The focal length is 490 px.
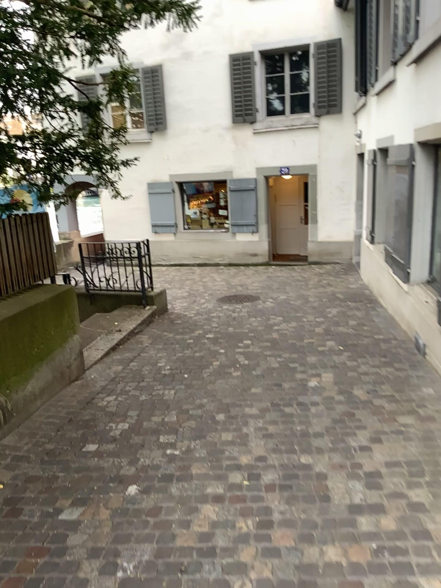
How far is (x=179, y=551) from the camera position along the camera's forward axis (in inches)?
88.7

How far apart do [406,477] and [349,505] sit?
412 millimetres

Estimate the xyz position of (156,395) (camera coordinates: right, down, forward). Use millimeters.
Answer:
(-542, 920, 4176)

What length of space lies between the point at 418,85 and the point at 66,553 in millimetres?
4442

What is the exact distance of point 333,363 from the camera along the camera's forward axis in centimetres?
453

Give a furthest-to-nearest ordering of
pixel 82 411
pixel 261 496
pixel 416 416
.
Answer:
pixel 82 411 → pixel 416 416 → pixel 261 496

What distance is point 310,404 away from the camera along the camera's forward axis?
12.1 feet

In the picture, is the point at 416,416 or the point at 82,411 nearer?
the point at 416,416

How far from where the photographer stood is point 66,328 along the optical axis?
179 inches

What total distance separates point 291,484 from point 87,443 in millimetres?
1487

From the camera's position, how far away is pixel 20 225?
4.03 m

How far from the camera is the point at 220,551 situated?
87.8 inches

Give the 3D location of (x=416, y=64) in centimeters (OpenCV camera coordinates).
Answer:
(173, -197, 431)

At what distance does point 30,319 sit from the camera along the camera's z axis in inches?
152

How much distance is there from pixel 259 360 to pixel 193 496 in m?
2.31

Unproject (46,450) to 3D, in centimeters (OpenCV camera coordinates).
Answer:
(-118, 111, 333)

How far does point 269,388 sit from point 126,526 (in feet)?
6.30

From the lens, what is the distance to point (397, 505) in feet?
8.01

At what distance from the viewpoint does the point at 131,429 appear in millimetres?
3551

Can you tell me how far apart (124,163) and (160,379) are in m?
1.98

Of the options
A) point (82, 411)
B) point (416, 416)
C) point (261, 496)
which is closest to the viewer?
point (261, 496)

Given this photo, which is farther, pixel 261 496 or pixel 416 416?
pixel 416 416
